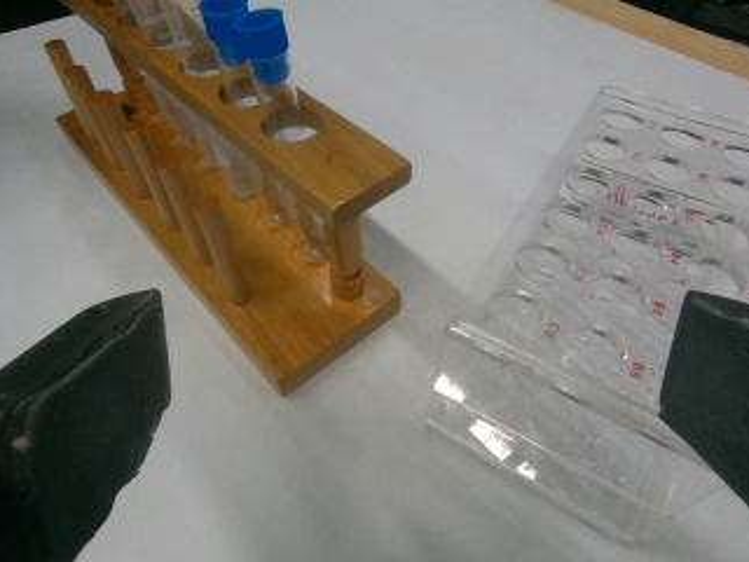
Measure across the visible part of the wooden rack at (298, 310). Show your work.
Real span ≈ 17.2 cm
Opposite edges: (137, 31), (381, 321)
Span in the image = √((381 − 137)² + (321 − 31)²) = 379 px
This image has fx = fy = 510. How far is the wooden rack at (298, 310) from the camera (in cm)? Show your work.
Distance from the camera = focal length × real span / span in the image = 510 × 17.2 / 379 = 23.1 cm
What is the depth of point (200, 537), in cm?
17.7
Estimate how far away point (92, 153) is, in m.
0.292
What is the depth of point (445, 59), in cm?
38.5
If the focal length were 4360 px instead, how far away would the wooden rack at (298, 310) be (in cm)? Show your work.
Distance from the camera = focal length × real span / span in the image = 4360 × 17.2 / 379 = 197.9 cm
